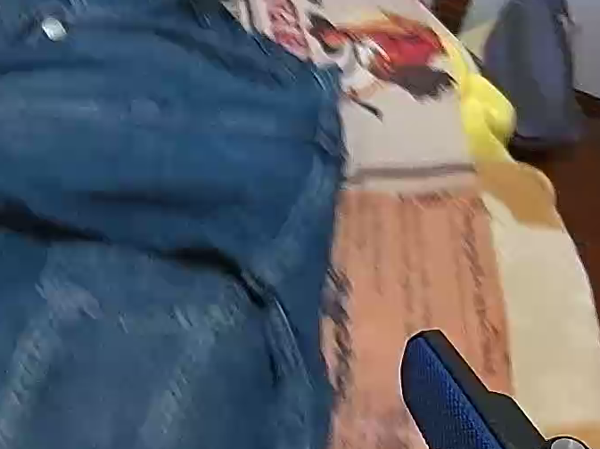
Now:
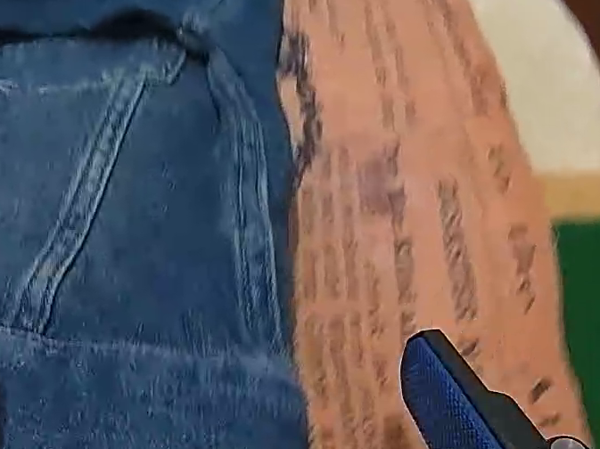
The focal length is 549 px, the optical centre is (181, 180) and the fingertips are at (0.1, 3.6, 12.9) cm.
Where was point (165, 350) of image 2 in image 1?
out of view
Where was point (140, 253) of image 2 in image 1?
out of view
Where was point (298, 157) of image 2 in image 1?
[331, 406]
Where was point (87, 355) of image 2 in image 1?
out of view
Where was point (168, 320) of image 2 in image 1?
out of view
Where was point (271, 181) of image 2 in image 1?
[313, 446]
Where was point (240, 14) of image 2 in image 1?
[300, 261]
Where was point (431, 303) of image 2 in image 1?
out of view
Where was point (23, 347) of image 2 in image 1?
out of view
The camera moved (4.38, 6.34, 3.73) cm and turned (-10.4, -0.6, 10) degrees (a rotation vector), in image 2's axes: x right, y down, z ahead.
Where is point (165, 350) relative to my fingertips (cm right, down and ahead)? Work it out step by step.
In image 1: out of view, so can't triangulate
Estimated depth ≈ 14.2 cm
Right of the camera ≈ -0.4 cm
Down from the camera ≈ 4.6 cm
From the fingertips = (right, down, depth) - fingertips = (-0.4, 4.6, 14.2) - (0.1, 3.6, 12.9) = (-0.5, 1.0, 1.3) cm
If I closed now, would that point be between the fingertips? maybe
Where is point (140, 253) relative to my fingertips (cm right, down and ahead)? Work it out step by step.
In image 1: out of view, so can't triangulate
Estimated depth ≈ 16.6 cm
Right of the camera = (x - centre x) * depth / focal length = (140 - 181) * 16.6 / 549 = -1.2 cm
Down from the camera = (y - centre y) * depth / focal length = (253 - 180) * 16.6 / 549 = 2.2 cm
From the fingertips = (right, down, depth) - fingertips = (-1.2, 2.2, 16.6) - (0.1, 3.6, 12.9) = (-1.3, -1.4, 3.7) cm
If I closed now, would that point be between the fingertips? no
